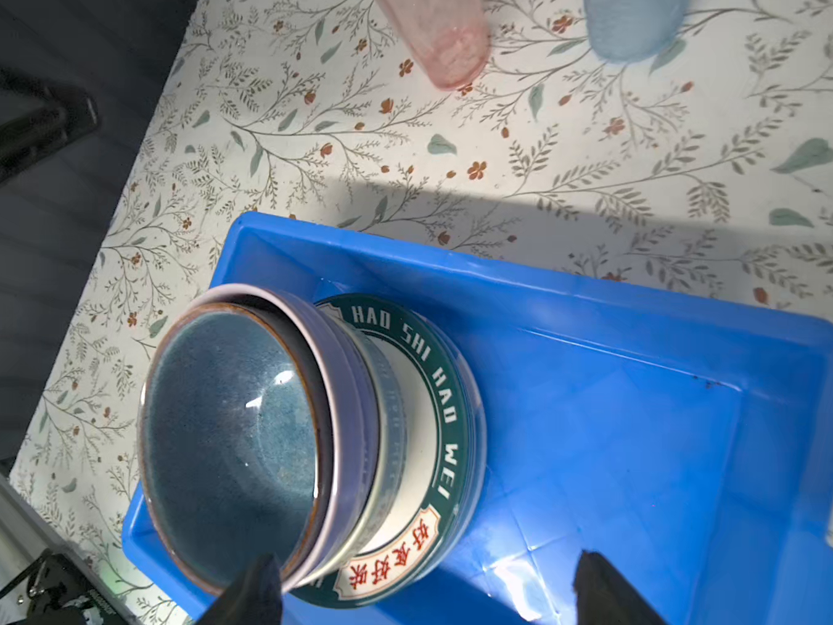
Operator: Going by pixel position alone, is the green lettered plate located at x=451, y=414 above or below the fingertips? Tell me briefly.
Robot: In the photo, the green lettered plate located at x=451, y=414 is above the fingertips.
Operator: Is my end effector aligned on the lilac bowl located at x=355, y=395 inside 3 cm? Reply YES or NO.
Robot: NO
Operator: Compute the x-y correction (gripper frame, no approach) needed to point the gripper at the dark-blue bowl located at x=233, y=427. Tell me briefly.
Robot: It's 13 cm left and 9 cm down.
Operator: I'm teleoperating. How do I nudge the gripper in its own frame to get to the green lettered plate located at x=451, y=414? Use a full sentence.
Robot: The gripper should go 2 cm right, 7 cm down and 16 cm forward.
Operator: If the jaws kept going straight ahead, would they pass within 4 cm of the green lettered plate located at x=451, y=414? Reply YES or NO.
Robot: NO
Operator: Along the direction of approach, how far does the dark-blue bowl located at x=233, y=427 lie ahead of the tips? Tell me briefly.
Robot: Looks like 17 cm.
